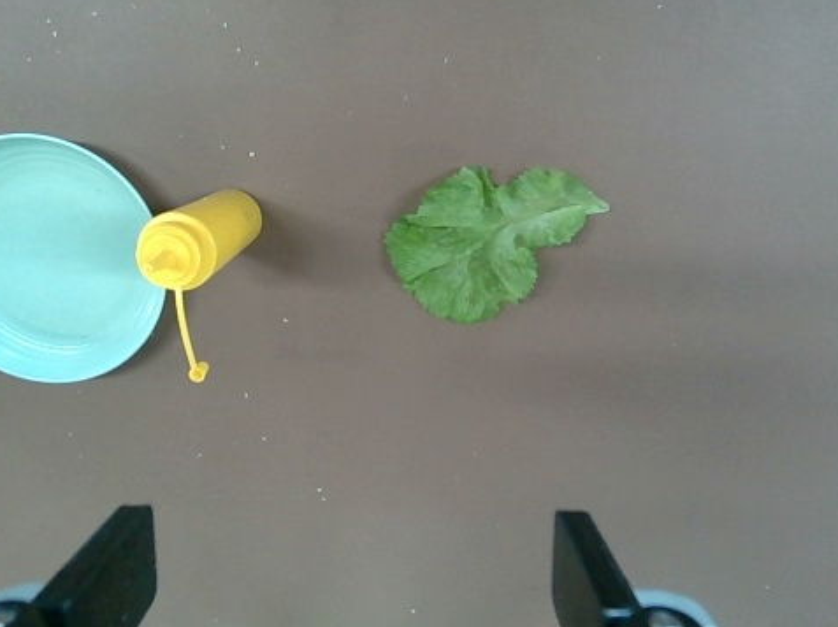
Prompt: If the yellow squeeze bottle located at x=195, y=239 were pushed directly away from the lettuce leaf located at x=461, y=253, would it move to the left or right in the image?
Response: Left.

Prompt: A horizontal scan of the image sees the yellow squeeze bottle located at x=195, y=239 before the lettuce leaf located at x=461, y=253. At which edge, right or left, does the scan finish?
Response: Right.

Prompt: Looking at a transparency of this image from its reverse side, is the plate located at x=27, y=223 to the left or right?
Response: Right.

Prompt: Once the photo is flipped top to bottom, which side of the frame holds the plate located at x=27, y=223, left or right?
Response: Left.

